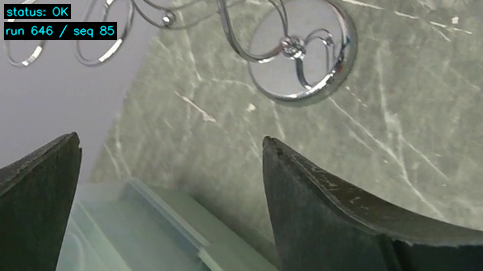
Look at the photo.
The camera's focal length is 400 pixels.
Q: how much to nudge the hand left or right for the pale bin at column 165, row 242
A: 17 millimeters to the left
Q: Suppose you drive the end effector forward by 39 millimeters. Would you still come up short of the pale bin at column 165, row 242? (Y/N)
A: Y
